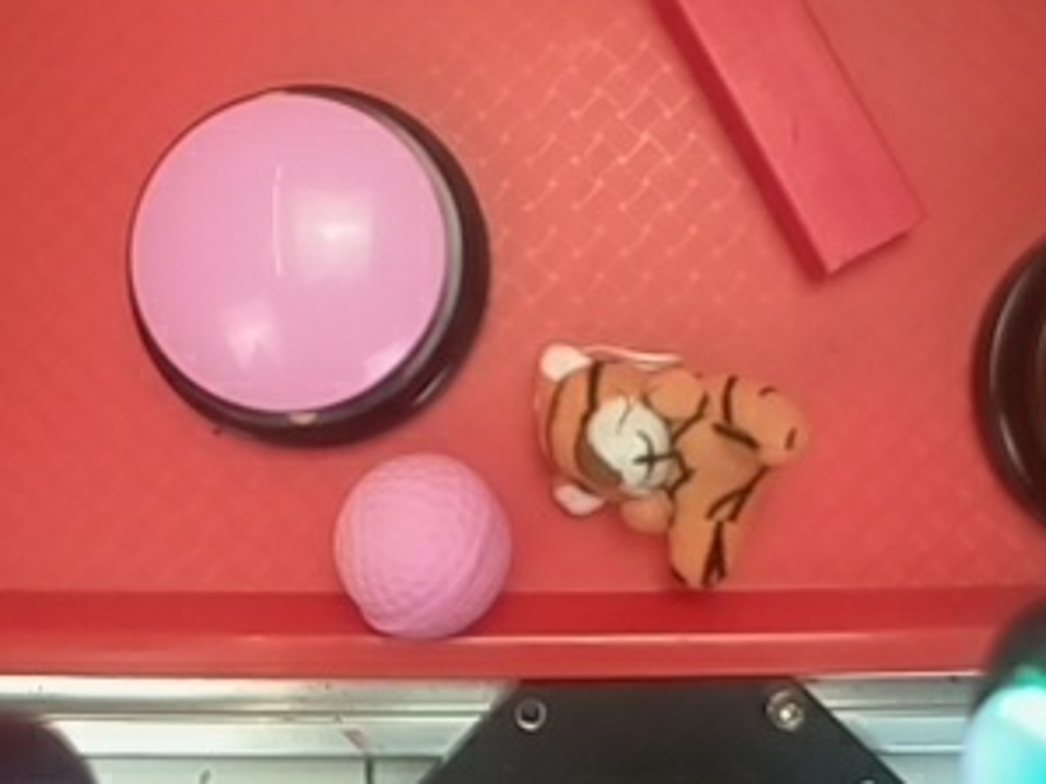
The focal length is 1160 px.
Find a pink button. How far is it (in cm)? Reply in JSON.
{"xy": [302, 257], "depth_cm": 25.2}
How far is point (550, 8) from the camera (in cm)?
29.0
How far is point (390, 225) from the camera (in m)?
0.253
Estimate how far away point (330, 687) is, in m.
0.278
